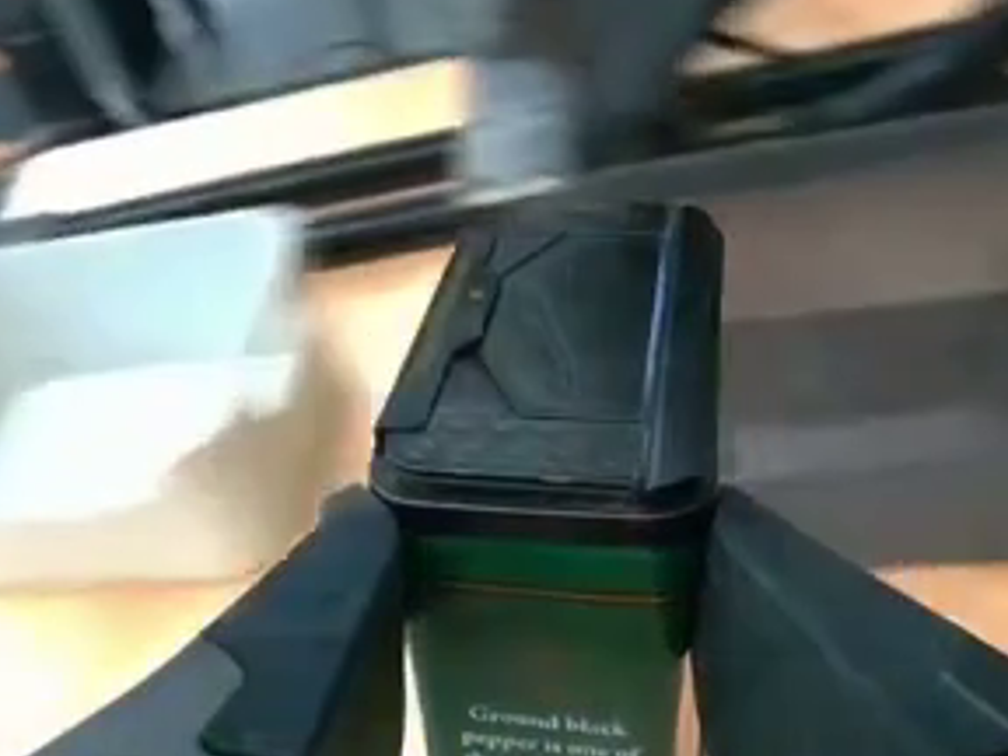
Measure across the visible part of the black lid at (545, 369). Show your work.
Actual size ≈ 2.9 cm
Endpoints: (403, 366), (714, 374)
Size in the image = sqrt((714 - 403)^2 + (374 - 366)^2) = 311 px
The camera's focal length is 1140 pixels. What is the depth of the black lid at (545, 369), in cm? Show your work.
Depth = focal length * actual size / size in the image = 1140 * 2.9 / 311 = 10.6 cm
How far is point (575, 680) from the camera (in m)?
0.101
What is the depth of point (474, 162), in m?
0.569
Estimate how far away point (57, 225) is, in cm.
68.4
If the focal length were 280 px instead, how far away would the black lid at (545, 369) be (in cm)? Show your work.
Depth = focal length * actual size / size in the image = 280 * 2.9 / 311 = 2.6 cm
